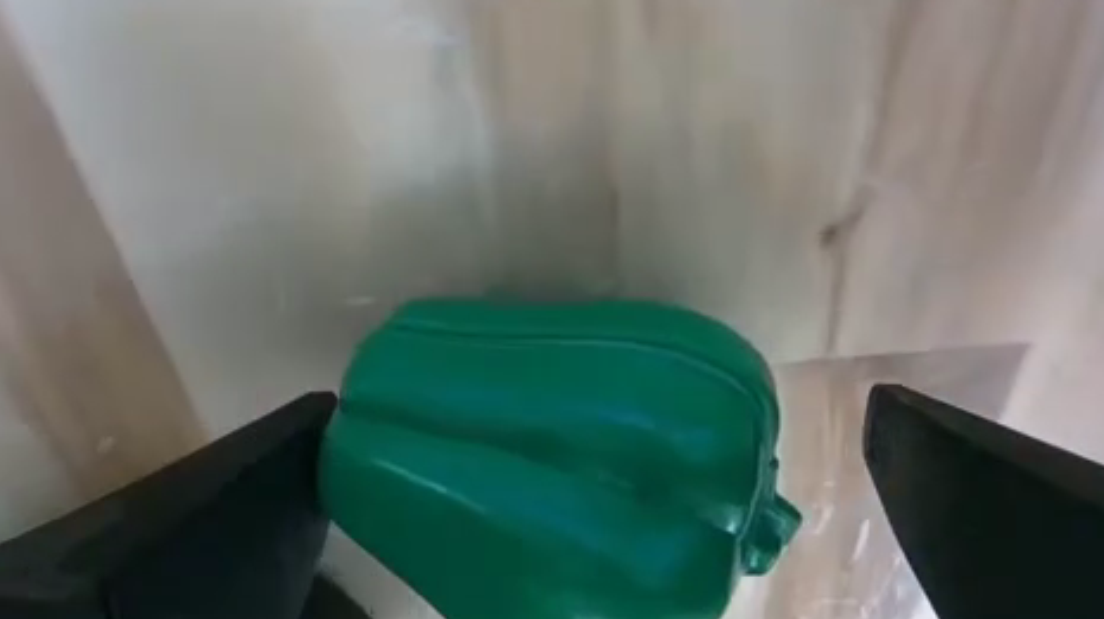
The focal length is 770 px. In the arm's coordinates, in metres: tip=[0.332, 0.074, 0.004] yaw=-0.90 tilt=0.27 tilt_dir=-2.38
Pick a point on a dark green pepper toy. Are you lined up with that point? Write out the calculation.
Dark green pepper toy: pixel (552, 444)
Going straight down, the gripper lands at: (600, 424)
Error right in the picture ≈ -0.007 m
Error up in the picture ≈ 0.012 m, after correcting for the viewing angle (in raw pixels, the point is below the landing spot)
Picture right, in the arm's axes = (cos(yaw), sin(yaw)) = (cos(-0.90), sin(-0.90)) = (0.622, -0.783)
Picture up, in the arm's axes = (-sin(yaw), cos(yaw)) = (0.783, 0.622)
Move = error right * picture right + error up * picture up = -0.007 * (0.622, -0.783) + 0.012 * (0.783, 0.622) = (0.005, 0.013) m
New position = tip + move = (0.332, 0.074) + (0.005, 0.013) = (0.337, 0.087) m
Length of the move = sqrt(0.005^2 + 0.013^2) = 0.014 m
Lined up (within 0.02 m)? 0.014 < 0.02, so yes
